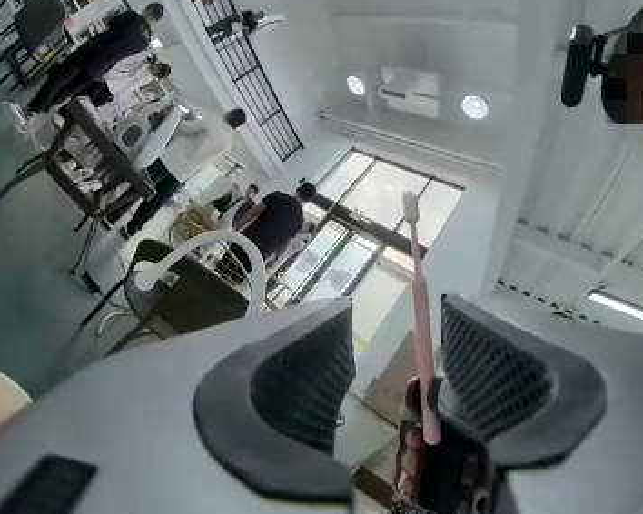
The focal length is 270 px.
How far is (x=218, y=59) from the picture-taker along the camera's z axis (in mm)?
4362

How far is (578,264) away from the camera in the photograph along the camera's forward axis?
1982 mm

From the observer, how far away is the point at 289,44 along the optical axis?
205.70 inches

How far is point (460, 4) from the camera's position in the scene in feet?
9.10

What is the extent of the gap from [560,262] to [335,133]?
5958 mm

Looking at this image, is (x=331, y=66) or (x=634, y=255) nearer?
(x=634, y=255)

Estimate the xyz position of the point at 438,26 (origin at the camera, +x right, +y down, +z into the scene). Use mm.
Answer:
(1919, -4064, 3374)

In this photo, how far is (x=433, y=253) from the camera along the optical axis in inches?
181.08

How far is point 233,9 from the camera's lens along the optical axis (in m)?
4.12

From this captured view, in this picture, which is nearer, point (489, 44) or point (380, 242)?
point (489, 44)

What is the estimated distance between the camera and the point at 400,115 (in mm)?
5654

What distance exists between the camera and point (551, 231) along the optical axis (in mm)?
2135

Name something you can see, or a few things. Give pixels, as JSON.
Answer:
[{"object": "toothbrush", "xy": [422, 322]}]

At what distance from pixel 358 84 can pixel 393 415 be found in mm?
6048

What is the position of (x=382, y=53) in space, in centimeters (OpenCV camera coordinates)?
(113.4, -439.5, 475.1)

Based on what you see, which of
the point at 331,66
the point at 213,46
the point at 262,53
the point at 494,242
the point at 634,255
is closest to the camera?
the point at 634,255

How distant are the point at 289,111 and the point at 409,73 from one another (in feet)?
10.25

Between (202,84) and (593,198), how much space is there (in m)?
6.52
